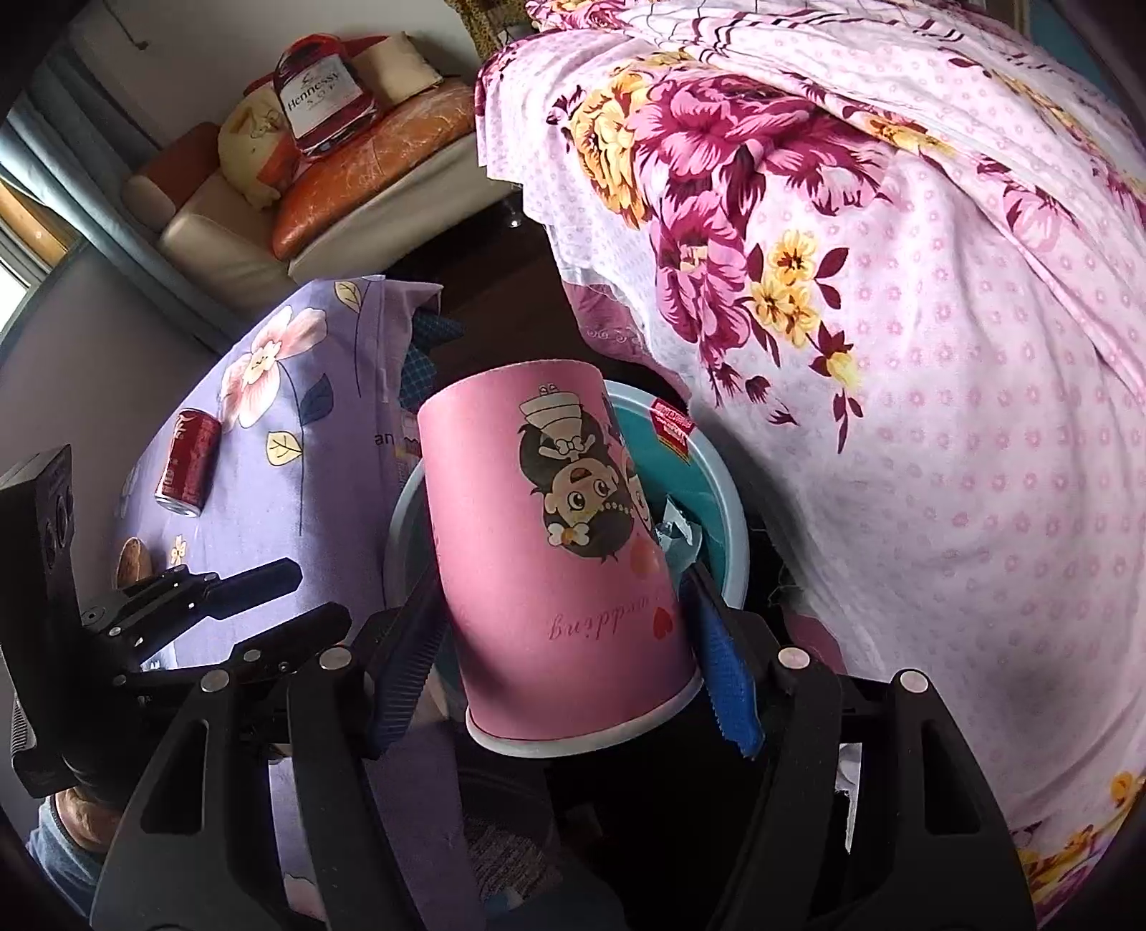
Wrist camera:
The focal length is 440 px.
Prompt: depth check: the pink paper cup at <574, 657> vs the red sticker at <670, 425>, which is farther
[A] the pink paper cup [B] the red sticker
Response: [B] the red sticker

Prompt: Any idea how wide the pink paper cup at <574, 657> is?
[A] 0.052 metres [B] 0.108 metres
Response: [A] 0.052 metres

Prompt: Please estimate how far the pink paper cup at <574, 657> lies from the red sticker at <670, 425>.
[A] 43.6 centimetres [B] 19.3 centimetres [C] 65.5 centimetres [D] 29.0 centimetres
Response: [B] 19.3 centimetres

